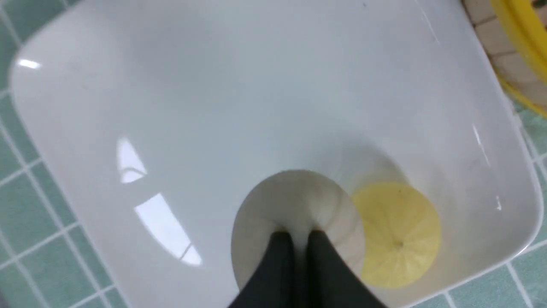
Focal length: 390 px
[request] Can you tell if the surface at (268,188) is more than 6 inches away from the camera?
[reply] Nope.
[request] Work out whether the surface at (266,290) or the surface at (268,147) is the more distant one.
[reply] surface at (268,147)
[request] The surface at (508,144) to the surface at (101,143), how far? Measure in inches.
[reply] 9.2
